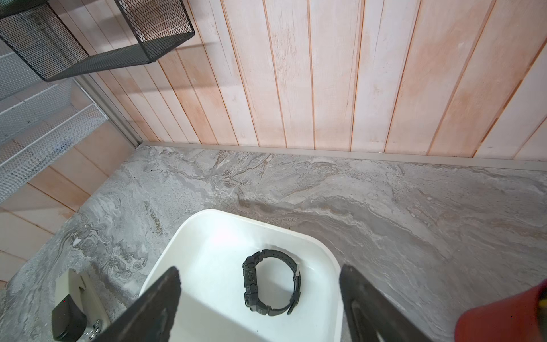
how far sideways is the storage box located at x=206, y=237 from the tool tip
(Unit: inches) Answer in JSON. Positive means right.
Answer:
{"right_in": -3.9}
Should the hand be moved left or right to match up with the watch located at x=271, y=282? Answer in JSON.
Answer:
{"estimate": "right"}
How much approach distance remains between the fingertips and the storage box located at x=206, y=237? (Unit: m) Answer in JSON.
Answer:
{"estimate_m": 0.186}
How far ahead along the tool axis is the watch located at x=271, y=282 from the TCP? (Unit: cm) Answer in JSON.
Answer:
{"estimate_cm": 11.7}
